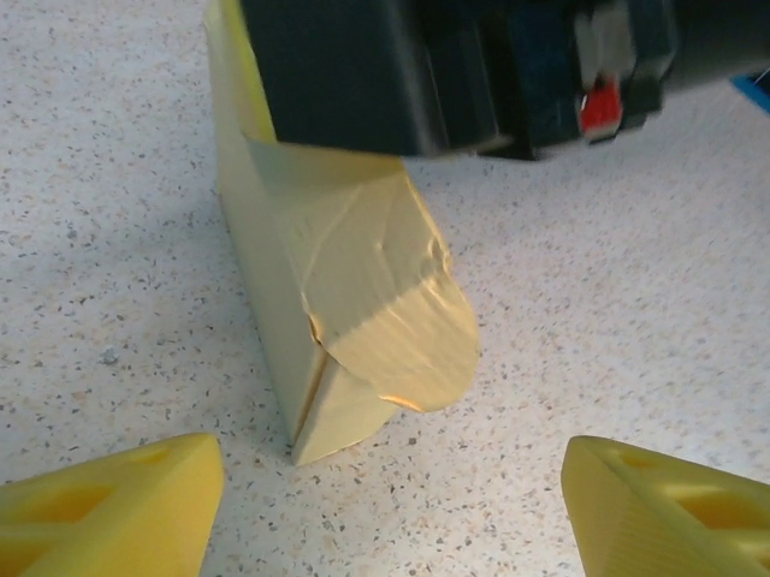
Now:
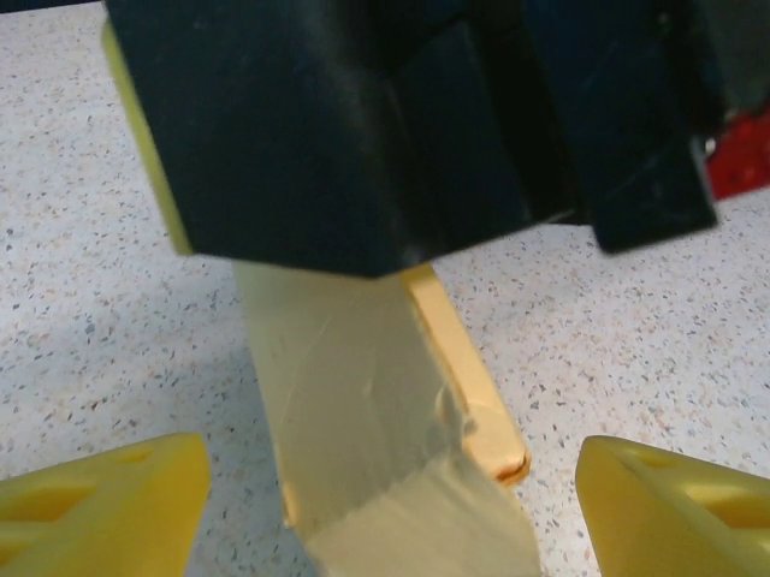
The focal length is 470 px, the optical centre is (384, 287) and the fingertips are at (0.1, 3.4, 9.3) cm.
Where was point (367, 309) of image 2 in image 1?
[382, 199]
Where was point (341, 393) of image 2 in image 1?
[361, 253]
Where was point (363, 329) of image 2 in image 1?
[379, 212]
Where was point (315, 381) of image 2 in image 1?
[339, 247]
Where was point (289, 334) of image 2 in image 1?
[316, 219]
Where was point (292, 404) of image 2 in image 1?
[320, 264]
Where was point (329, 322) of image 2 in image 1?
[346, 209]
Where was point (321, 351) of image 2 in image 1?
[345, 228]
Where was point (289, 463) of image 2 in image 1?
[314, 302]
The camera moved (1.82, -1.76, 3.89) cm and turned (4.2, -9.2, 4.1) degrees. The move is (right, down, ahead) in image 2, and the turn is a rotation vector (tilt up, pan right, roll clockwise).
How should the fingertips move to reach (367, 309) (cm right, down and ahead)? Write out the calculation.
In image 1: (382, 199)
Lens distortion: small
Without the rotation = (382, 199) rotated by (-4.2, 9.2, -4.1) degrees = (453, 231)
Parallax in x = 453 − 367 = 86 px
Pixels from centre = 453 − 384 = 69 px
Depth = (focal length × move right − pixels from centre × move ahead) ÷ parallax = (470 × 1.82 − 69 × 3.89) ÷ 86 = (855.4 − 268.41) ÷ 86 = 586.99 ÷ 86 = 6.8 cm
Right of the camera = (x − centre x) × depth ÷ focal length = (367 − 384) × 6.8 ÷ 470 = -0.2 cm
Down from the camera = (y − centre y) × depth ÷ focal length = (309 − 287) × 6.8 ÷ 470 = 0.3 cm
Offset = (right, down, depth) − fingertips = (-0.2, 0.3, 6.8) − (0.1, 3.4, 9.3) = (-0.3, -3.1, -2.5) cm
If I closed now, would that point be between the fingertips? no
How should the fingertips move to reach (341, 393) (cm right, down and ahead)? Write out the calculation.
In image 1: (361, 253)
Lens distortion: small
Without the rotation = (361, 253) rotated by (-4.2, 9.2, -4.1) degrees = (435, 287)
Parallax in y = 287 − 393 = -106 px
Pixels from centre = 287 − 287 = 0 px
Depth = (focal length × move down − pixels from centre × move ahead) ÷ parallax = (470 × (-1.76) − 0 × 3.89) ÷ (-106) = (-827.2 − 0) ÷ (-106) = -827.2 ÷ (-106) = 7.8 cm
Right of the camera = (x − centre x) × depth ÷ focal length = (341 − 384) × 7.8 ÷ 470 = -0.7 cm
Down from the camera = (y − centre y) × depth ÷ focal length = (393 − 287) × 7.8 ÷ 470 = 1.8 cm
Offset = (right, down, depth) − fingertips = (-0.7, 1.8, 7.8) − (0.1, 3.4, 9.3) = (-0.8, -1.6, -1.5) cm
If I closed now, would that point be between the fingertips? no
